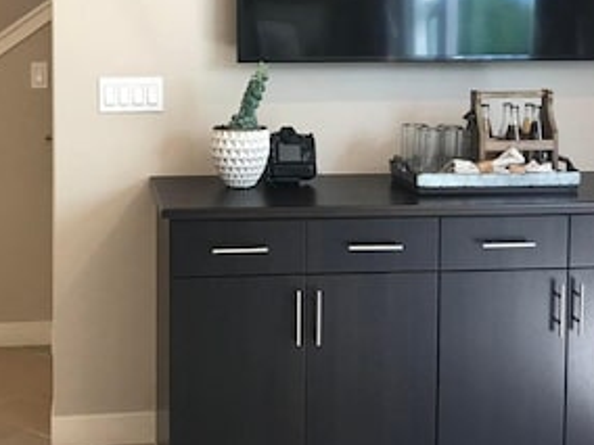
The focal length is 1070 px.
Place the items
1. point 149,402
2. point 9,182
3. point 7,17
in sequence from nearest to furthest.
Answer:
point 149,402
point 9,182
point 7,17

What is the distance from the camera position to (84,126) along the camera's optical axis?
3.34 m

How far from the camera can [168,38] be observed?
3.35 meters

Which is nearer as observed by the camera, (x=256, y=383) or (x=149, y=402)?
(x=256, y=383)

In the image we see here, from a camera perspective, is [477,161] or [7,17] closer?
[477,161]

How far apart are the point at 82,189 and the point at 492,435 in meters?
1.44

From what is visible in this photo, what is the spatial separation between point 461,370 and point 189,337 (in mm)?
780

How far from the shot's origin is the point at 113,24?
3.31m

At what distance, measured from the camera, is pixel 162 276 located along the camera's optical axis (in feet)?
10.2

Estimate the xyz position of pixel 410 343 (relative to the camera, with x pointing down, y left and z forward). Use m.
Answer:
(0.34, -0.32, 3.07)

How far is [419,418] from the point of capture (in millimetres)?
3108

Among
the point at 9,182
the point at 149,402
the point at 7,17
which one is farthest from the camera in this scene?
the point at 7,17

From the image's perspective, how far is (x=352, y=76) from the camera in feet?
11.4

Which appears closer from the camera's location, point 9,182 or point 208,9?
point 208,9

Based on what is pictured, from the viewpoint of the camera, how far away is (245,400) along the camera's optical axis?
3007 mm

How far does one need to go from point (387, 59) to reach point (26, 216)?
183 cm

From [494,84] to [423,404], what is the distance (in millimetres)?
1131

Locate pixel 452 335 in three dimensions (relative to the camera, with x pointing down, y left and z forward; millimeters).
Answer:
(315, -438, 3093)

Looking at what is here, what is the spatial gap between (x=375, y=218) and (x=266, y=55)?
26.8 inches

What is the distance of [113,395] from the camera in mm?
3549

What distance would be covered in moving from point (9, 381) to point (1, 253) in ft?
1.95

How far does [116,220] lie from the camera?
3.42 metres

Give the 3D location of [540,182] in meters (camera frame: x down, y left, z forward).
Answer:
(-0.12, -0.72, 3.23)
